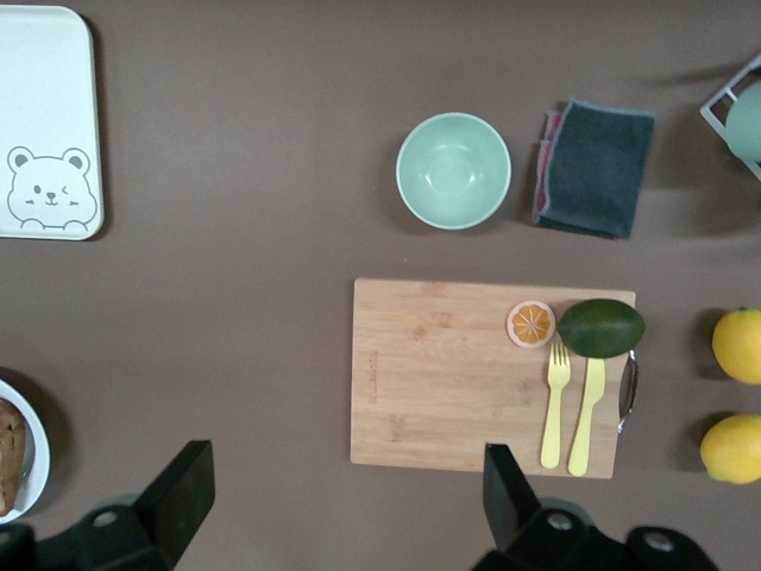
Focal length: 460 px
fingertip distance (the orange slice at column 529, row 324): 16.6 inches
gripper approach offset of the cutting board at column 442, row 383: 15.4 inches
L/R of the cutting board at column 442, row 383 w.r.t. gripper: right
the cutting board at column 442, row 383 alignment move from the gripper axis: right 3.4 inches / down 4.1 inches
